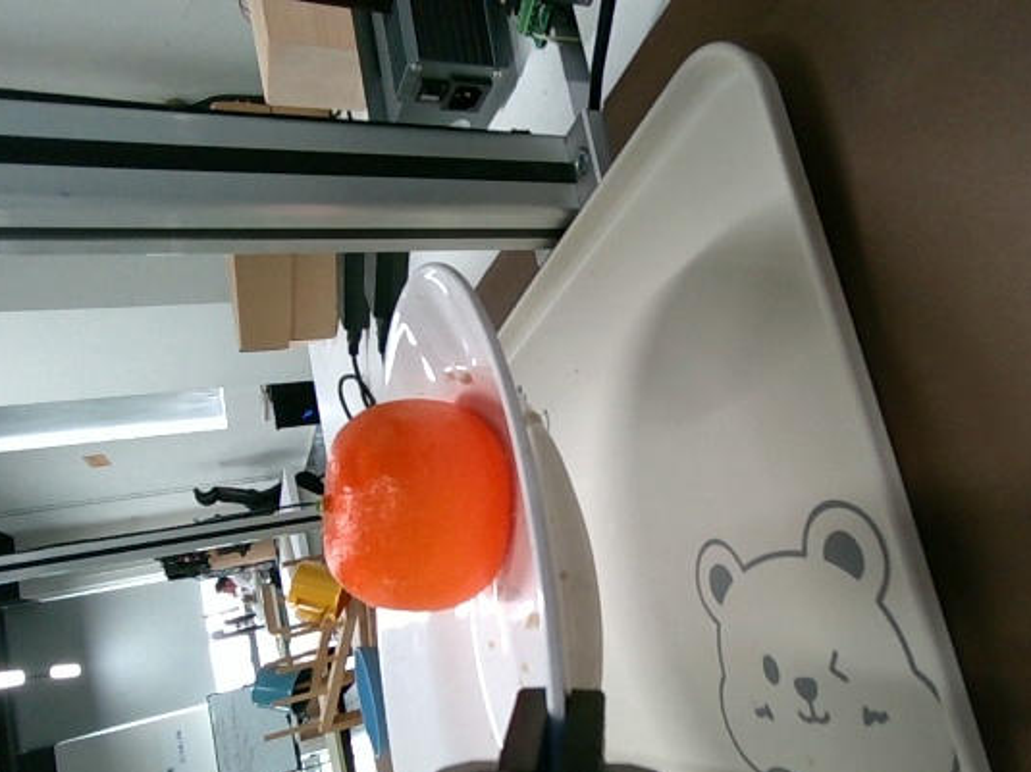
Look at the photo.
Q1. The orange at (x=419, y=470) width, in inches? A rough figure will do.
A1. About 2 inches, judging by the image.

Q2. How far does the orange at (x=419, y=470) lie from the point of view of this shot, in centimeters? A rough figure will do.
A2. 21 centimeters, roughly.

